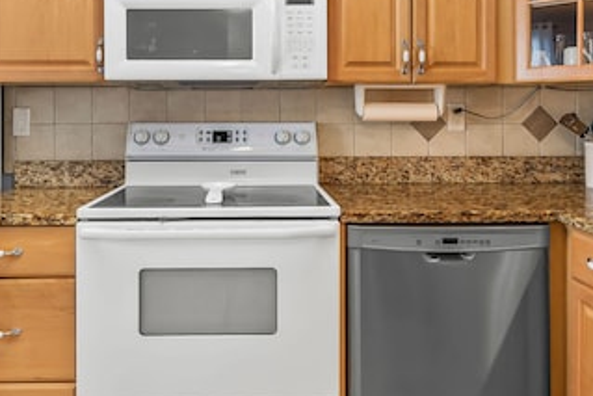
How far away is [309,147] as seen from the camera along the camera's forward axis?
7.62 ft

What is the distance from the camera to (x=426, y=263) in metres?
1.84

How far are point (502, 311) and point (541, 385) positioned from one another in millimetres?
232

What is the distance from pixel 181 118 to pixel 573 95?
1.48 m

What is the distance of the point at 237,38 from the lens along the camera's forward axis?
6.56 feet

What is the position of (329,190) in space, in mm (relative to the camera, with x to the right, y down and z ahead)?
(118, -31, 2340)

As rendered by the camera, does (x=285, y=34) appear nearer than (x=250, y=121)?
Yes

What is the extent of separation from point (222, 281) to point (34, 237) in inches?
21.1

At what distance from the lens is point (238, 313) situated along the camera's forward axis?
1833 millimetres

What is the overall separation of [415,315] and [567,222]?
0.48m

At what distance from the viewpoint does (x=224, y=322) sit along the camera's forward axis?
1829 mm

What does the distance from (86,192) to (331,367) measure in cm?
108

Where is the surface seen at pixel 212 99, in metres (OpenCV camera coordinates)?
(-0.31, -0.37, 2.37)

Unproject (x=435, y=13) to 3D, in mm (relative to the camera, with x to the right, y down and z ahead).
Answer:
(457, -606, 2098)

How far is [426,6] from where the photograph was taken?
6.88 ft

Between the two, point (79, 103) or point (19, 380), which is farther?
point (79, 103)

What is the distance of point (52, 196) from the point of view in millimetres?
2173

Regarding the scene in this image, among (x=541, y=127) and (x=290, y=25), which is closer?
(x=290, y=25)

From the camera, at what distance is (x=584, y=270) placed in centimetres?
175

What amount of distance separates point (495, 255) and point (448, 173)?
0.67 meters

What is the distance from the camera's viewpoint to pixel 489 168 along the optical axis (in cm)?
248
